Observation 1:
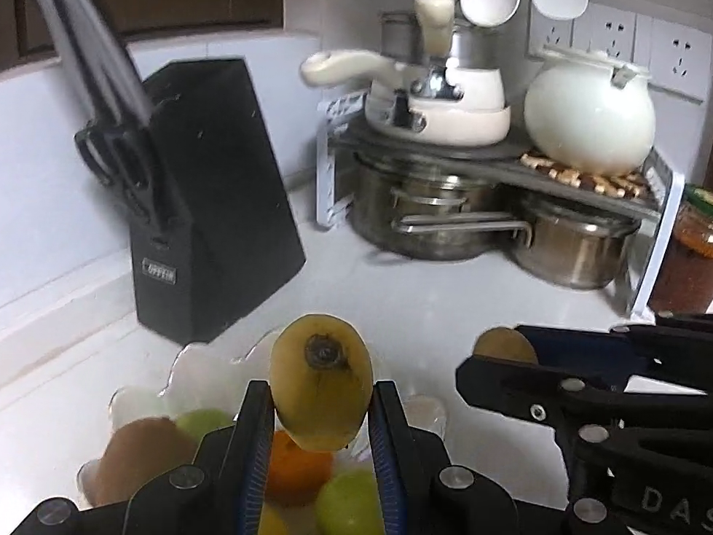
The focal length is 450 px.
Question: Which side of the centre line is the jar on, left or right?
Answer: right

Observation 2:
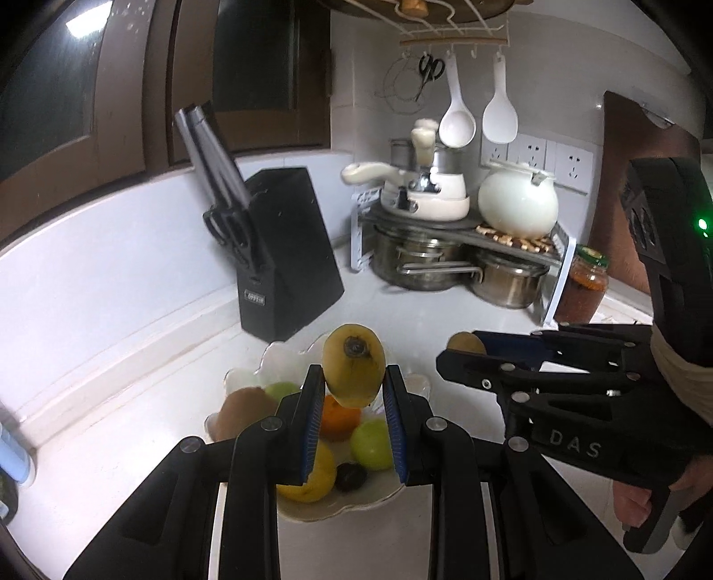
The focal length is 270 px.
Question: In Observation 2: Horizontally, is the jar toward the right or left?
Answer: right

